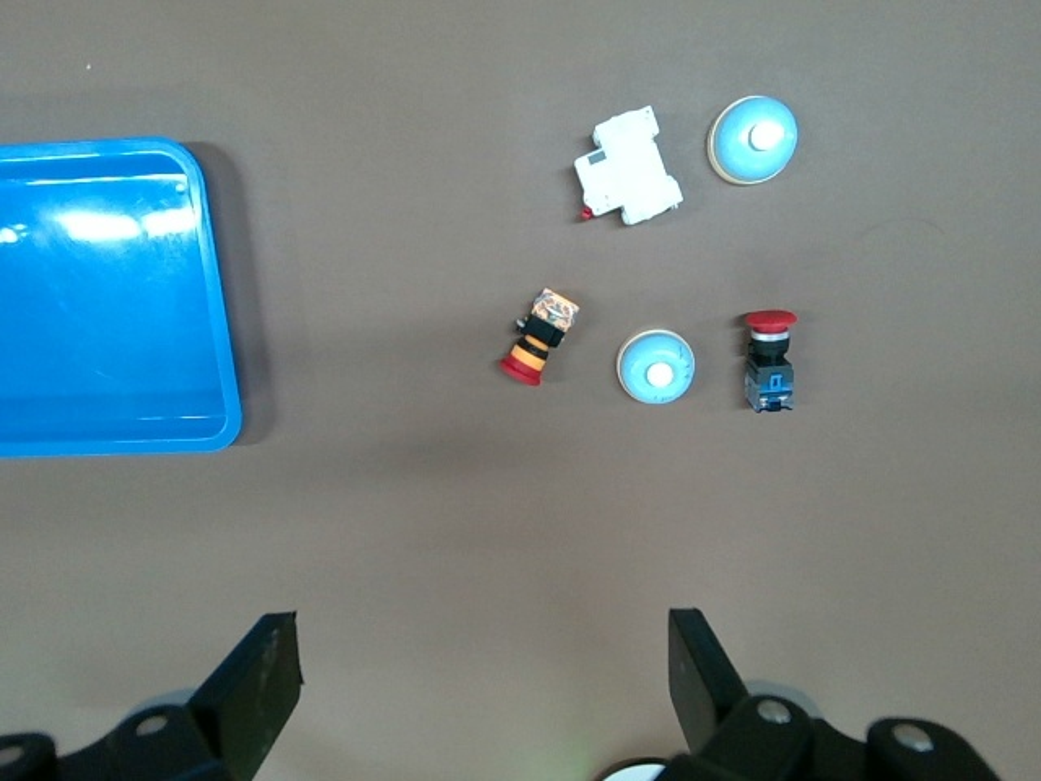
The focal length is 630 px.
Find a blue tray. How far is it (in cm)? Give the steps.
Location: (117, 365)
Edge pixels: (113, 141), (120, 453)
Apparent size = √((120 − 113)² + (453 − 141)²) = 312 px
True size ≈ 26.6 cm
Distance from the camera = focal length × true size / apparent size = 630 × 26.6 / 312 = 53.7 cm
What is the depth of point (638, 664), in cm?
61.7
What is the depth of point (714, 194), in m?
0.502
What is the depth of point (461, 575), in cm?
60.5
